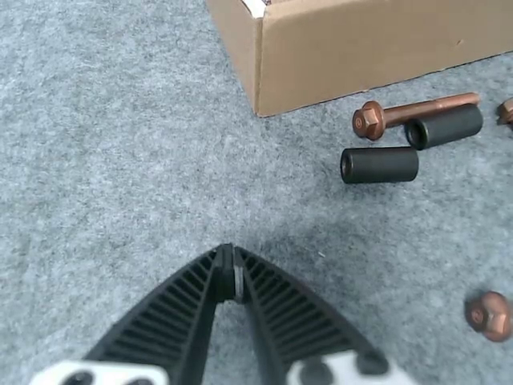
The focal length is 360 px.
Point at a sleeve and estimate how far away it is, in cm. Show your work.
Position in the image: (378, 164)
Edge pixels: (340, 166), (418, 164)
Apparent size = √((418 - 340)² + (166 - 164)²) = 78 px
Actual size ≈ 3.7 cm
Depth = focal length × actual size / apparent size = 360 × 3.7 / 78 = 17.1 cm
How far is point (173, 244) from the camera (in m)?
0.17
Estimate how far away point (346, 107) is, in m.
0.21
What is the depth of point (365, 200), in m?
0.19
